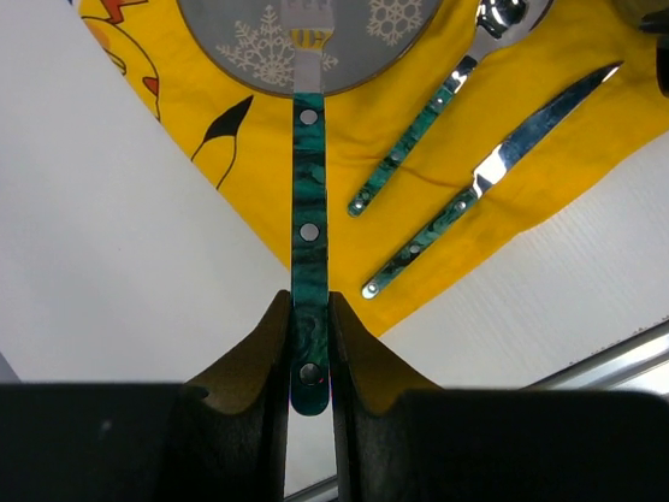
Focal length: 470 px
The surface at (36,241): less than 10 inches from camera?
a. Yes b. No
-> b. No
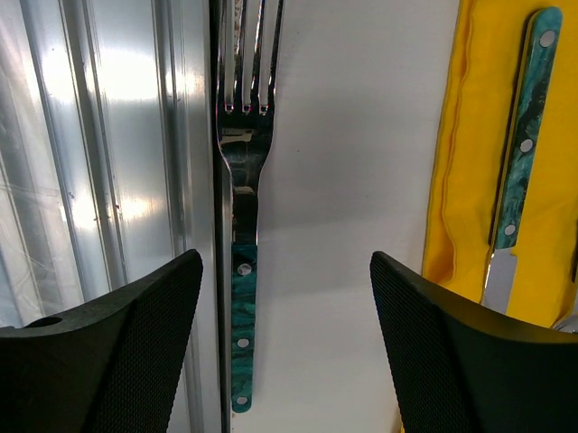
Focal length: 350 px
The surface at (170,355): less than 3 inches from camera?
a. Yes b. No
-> b. No
